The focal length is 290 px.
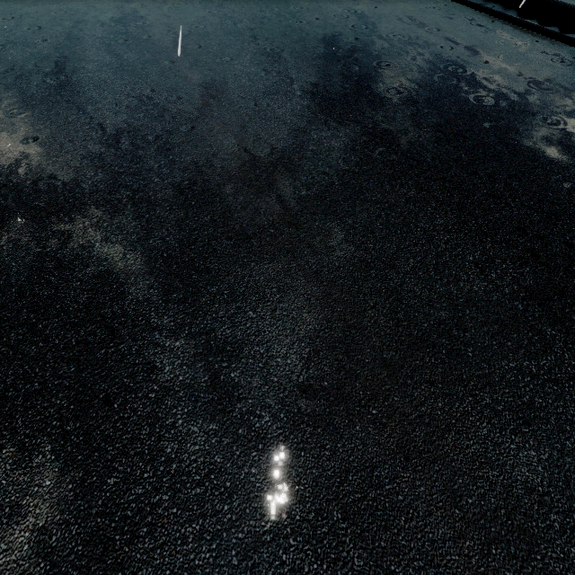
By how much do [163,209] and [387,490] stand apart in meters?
2.04

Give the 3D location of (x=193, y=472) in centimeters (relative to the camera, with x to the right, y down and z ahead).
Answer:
(-38, 74, 115)

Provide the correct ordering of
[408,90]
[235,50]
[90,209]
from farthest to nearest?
1. [235,50]
2. [408,90]
3. [90,209]

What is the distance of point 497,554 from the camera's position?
3.39 ft

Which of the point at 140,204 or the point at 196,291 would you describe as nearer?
the point at 196,291

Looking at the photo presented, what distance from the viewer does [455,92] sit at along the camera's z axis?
3160 mm

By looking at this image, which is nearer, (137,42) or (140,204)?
(140,204)

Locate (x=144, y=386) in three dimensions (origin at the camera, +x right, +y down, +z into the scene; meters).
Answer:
(-0.67, 0.46, 1.34)

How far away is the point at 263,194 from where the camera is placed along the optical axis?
2.12m

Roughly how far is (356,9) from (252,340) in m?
6.18

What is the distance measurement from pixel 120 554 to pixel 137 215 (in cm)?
179

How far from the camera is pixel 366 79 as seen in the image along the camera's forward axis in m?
3.30

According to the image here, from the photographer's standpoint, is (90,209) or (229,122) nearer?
(90,209)

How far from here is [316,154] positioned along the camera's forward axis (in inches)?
95.4

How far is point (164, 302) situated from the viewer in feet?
5.22

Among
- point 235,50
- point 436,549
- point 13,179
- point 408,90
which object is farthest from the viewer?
point 235,50

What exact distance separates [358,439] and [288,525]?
0.41 m

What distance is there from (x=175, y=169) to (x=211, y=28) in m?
3.42

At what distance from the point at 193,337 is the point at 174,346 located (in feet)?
0.32

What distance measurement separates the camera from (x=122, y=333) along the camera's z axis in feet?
4.86

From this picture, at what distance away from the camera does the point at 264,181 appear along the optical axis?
2.21 metres

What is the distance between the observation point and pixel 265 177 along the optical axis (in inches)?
88.1

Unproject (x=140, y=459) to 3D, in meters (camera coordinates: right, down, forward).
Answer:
(-0.60, 0.70, 1.17)
